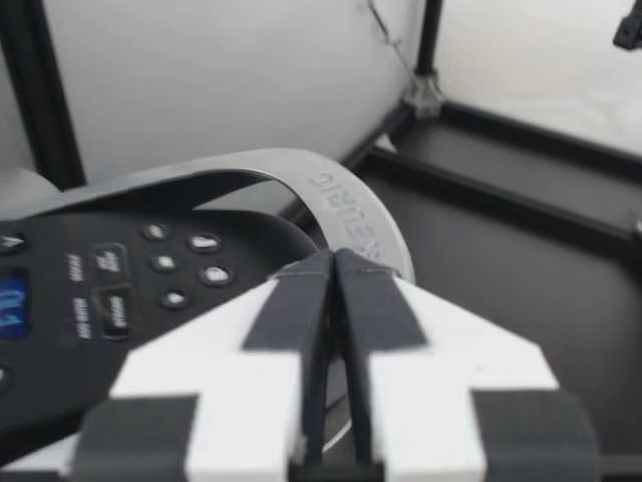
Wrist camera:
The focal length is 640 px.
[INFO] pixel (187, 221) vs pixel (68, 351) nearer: Pixel (68, 351)
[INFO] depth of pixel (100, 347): 15.9 centimetres
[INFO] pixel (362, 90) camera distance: 62.8 centimetres
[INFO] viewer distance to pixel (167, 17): 39.7 centimetres
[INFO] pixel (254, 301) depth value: 8.8 centimetres
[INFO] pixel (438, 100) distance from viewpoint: 71.2 centimetres
